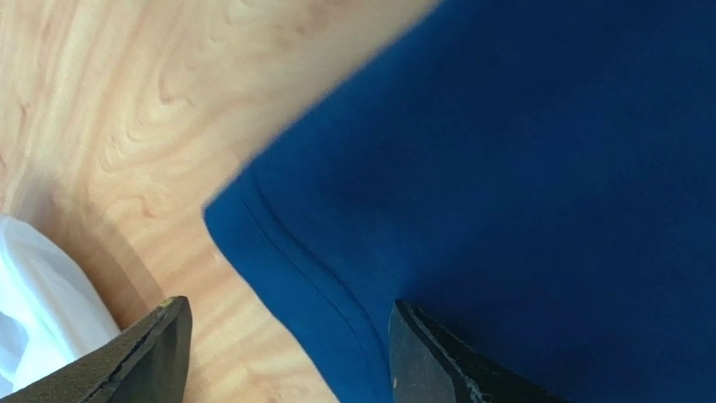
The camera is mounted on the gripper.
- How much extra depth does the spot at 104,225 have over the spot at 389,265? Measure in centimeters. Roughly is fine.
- 10 centimetres
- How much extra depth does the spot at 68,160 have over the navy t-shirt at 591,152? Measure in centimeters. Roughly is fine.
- 14 centimetres
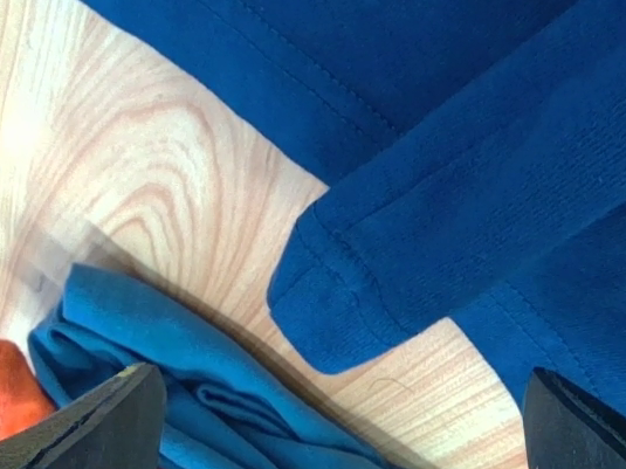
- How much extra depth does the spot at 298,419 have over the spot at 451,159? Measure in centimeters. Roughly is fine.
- 9 centimetres
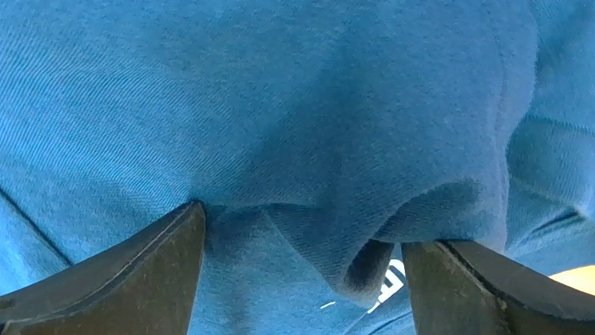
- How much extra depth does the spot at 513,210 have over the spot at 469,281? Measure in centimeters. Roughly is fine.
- 7 centimetres
